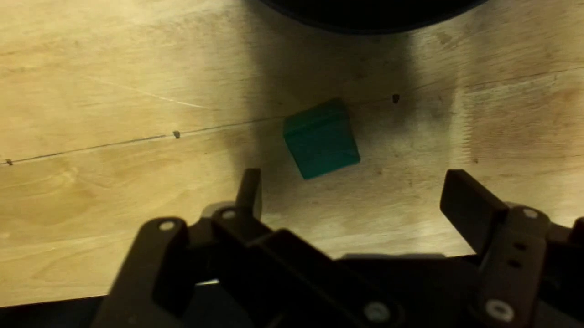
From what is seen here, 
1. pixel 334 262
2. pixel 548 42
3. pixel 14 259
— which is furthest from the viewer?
pixel 14 259

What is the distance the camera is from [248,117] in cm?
22.0

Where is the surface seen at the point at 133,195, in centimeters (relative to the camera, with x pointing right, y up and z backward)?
(-12.0, -2.3, -25.0)

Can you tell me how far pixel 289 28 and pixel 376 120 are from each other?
7.8 centimetres

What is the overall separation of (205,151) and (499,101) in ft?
0.628

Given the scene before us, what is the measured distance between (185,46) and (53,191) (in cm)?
15.4

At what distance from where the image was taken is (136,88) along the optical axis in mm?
214

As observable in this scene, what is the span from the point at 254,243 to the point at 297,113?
135 millimetres

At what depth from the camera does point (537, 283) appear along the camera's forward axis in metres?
0.077

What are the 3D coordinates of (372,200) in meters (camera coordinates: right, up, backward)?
(0.057, -0.025, -0.243)

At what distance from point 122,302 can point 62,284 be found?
0.278 meters

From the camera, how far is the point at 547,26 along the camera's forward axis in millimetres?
186

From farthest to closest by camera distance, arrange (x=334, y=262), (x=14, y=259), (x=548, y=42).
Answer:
(x=14, y=259)
(x=548, y=42)
(x=334, y=262)

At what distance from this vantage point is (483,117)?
0.211 m

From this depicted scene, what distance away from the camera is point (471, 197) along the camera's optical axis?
139 mm

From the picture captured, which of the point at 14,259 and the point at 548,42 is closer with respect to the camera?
the point at 548,42

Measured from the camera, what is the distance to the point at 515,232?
9.9 cm

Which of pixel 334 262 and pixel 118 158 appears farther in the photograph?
pixel 118 158

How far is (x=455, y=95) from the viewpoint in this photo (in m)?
0.206

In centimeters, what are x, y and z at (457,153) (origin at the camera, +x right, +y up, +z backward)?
(10.9, 0.8, -22.3)

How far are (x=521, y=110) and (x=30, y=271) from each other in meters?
0.394

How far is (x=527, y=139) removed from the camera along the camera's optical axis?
0.706 feet
